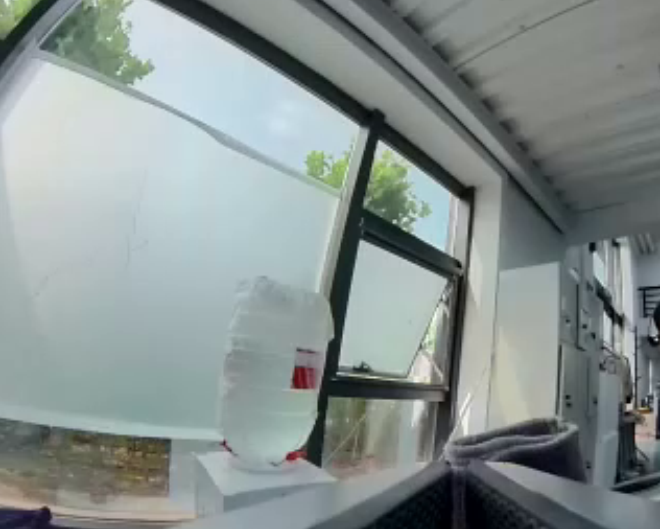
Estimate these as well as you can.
Question: Could you estimate how far the dispenser bottle at (276,371) is from the camera?
Answer: 0.76 m

Question: Distance of the spot at pixel (485,82) from the lens?
Answer: 1.65 m

Question: At what distance from the camera does the spot at pixel (324,435) appear?
Answer: 1.34 m

Question: Find the depth of the spot at pixel (222,302).
Answer: 1.36 m

Question: Which of the spot at pixel (485,222) or the spot at pixel (470,375) is the shorter distance from the camera?
Answer: the spot at pixel (470,375)

Question: i need the depth for the spot at pixel (573,118)
Answer: 1.55 m

Question: Please report the distance between the lens and the spot at pixel (393,274).
Answer: 1.80 m

Question: How long would a straight line from the dispenser bottle at (276,371) to the spot at pixel (222,302) be?
Answer: 0.68 m

